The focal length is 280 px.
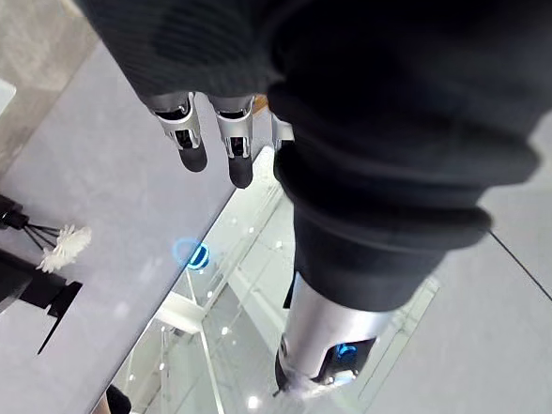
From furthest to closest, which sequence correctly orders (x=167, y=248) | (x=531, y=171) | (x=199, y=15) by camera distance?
1. (x=167, y=248)
2. (x=531, y=171)
3. (x=199, y=15)

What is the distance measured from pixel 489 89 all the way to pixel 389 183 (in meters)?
0.04

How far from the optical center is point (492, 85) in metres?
0.07

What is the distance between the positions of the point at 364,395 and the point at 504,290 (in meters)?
0.49

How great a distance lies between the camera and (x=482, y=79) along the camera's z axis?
69mm

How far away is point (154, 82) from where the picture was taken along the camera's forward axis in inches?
2.97

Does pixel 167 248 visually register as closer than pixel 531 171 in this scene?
No

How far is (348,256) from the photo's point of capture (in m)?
0.14

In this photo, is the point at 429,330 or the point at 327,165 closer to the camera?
the point at 327,165

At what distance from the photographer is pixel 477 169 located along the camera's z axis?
8.6 cm

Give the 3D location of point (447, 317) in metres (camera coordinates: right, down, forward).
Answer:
(0.463, 0.301, 0.751)

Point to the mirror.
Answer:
(222, 345)

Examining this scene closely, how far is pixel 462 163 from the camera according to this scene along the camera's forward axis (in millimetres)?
83

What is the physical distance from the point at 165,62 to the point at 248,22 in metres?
0.03

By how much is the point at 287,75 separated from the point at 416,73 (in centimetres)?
2.5

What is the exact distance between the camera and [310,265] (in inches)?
6.09

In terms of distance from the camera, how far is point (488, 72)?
2.66 inches

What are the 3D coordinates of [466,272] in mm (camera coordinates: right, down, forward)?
(524, 183, 773)
